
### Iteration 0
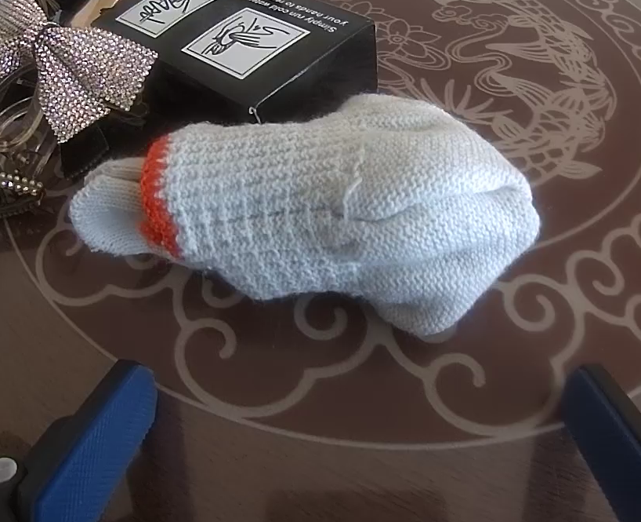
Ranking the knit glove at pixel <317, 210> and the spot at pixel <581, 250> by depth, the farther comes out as the spot at pixel <581, 250>.
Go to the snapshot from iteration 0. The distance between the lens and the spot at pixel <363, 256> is 10.3 centimeters.

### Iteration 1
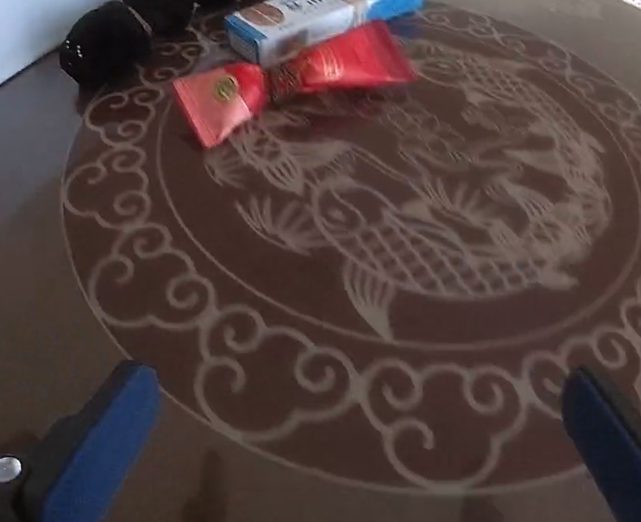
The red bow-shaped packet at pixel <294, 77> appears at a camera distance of 23.1 centimeters.
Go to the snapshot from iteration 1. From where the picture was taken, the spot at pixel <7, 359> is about 16.0 centimeters away.
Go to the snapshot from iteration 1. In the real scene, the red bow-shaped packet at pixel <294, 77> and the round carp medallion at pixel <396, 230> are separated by 9.8 centimeters, point to point.
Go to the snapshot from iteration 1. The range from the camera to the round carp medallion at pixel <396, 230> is 19.6 centimeters.
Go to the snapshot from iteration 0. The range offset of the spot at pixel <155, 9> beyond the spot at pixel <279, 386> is 3.5 centimeters.
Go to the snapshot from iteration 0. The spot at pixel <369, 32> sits 14.8 centimeters from the camera.
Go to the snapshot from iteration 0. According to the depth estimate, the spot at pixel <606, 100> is 17.6 centimeters from the camera.
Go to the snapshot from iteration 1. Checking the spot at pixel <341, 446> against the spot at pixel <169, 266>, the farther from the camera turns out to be the spot at pixel <169, 266>.
